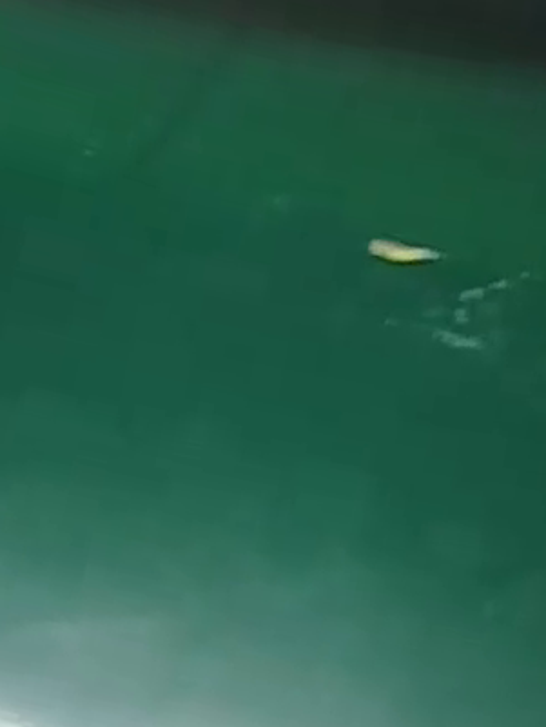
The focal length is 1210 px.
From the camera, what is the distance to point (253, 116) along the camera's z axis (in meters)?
0.51

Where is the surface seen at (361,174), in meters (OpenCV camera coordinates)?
(0.035, -0.074, 0.476)

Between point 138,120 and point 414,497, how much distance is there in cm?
22.5

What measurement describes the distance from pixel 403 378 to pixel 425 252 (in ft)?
0.22

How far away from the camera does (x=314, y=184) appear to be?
471 mm

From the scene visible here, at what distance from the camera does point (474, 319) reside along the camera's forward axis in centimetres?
40.7

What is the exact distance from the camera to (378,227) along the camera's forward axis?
44.8cm

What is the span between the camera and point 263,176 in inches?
18.61

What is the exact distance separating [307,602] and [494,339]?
119 millimetres

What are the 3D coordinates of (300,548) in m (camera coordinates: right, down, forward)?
(0.008, 0.053, 0.344)

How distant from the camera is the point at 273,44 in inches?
23.60

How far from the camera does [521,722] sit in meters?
0.30

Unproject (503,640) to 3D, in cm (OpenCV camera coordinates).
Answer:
(6.2, 7.4, 31.8)

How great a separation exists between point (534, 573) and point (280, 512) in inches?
2.93

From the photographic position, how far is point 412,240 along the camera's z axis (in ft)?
1.45

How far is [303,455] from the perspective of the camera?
35.8cm
